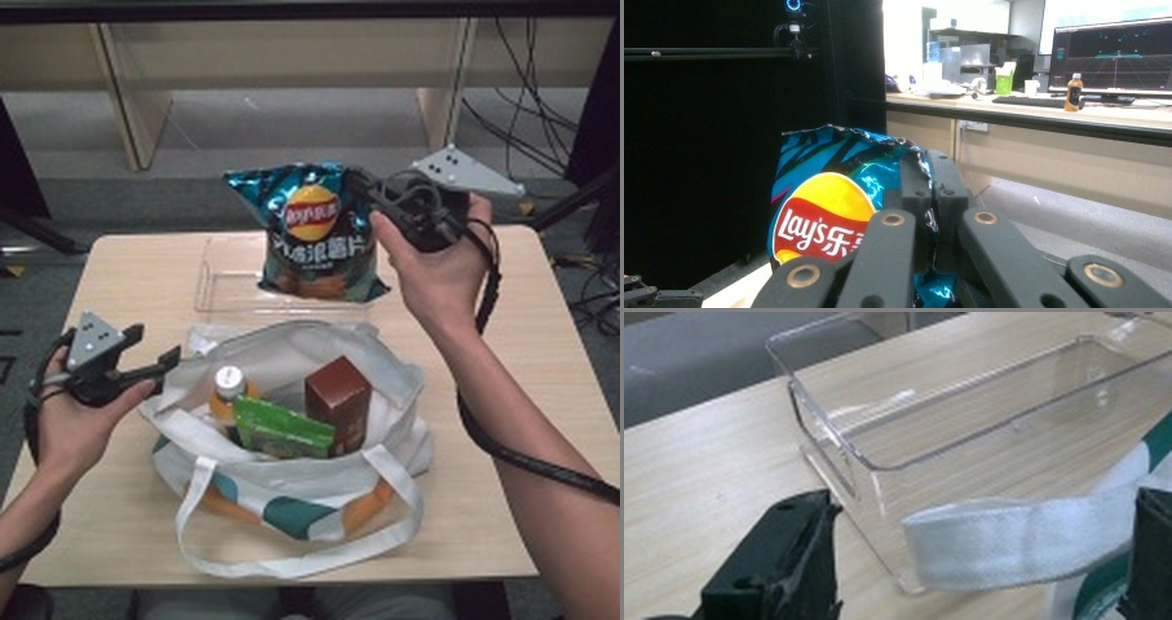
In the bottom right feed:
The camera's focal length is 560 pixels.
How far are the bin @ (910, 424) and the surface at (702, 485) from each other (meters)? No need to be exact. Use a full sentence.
The direct distance between the bin @ (910, 424) and the surface at (702, 485) works out to 0.14 meters.
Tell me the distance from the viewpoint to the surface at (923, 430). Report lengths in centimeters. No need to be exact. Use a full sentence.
The estimated depth of the surface at (923, 430) from the camera is 37 centimeters.
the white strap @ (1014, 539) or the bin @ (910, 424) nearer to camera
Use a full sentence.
Of the two, the white strap @ (1014, 539) and the bin @ (910, 424), the one nearest the camera is the white strap.
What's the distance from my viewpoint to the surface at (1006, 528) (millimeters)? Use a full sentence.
The surface at (1006, 528) sits 157 millimeters from the camera.
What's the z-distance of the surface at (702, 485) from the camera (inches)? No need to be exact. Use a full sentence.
The surface at (702, 485) appears at a camera distance of 14 inches.
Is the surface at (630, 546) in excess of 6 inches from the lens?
Yes
